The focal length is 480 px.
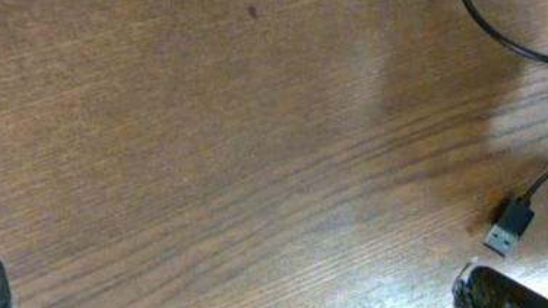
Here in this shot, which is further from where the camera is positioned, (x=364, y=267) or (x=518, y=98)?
(x=518, y=98)

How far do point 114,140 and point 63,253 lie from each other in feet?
0.16

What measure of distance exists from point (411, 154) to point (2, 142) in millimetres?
184

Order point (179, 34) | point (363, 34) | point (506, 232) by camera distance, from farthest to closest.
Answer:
point (506, 232)
point (363, 34)
point (179, 34)

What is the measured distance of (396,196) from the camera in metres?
0.24

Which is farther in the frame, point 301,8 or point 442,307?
point 442,307

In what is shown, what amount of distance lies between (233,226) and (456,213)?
0.12 meters

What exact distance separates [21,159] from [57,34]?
0.05 meters

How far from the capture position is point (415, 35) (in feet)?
0.78

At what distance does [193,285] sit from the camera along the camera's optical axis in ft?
0.68

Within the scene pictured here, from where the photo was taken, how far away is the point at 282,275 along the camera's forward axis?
0.726 ft

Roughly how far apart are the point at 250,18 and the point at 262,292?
12.3 cm

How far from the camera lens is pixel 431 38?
0.789 feet

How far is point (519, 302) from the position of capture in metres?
0.08

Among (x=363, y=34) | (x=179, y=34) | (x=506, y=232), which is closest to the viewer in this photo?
(x=179, y=34)

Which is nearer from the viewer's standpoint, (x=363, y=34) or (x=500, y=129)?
(x=363, y=34)

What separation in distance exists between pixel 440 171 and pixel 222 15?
0.14 m

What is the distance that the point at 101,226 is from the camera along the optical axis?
0.19m

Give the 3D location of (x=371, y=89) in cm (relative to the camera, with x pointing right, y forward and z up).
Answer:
(4.7, 23.1, 3.1)

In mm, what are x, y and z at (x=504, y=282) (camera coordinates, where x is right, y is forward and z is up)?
(41, 89, -23)

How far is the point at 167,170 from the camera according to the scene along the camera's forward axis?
199 mm

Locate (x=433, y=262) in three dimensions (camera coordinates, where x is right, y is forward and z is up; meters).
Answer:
(0.081, 0.250, -0.054)

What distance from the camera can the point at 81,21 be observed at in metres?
0.18
